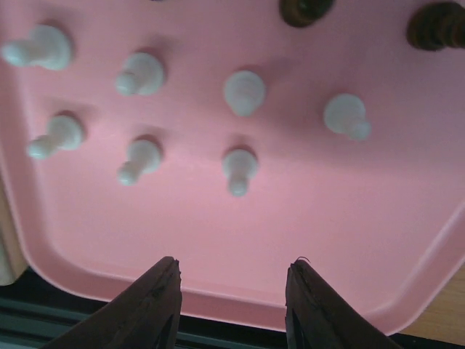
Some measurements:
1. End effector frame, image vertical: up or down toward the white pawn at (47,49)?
up
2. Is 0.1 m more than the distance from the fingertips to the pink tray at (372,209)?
yes
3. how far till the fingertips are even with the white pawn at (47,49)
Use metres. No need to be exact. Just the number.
0.04
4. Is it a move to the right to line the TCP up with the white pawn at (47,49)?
no
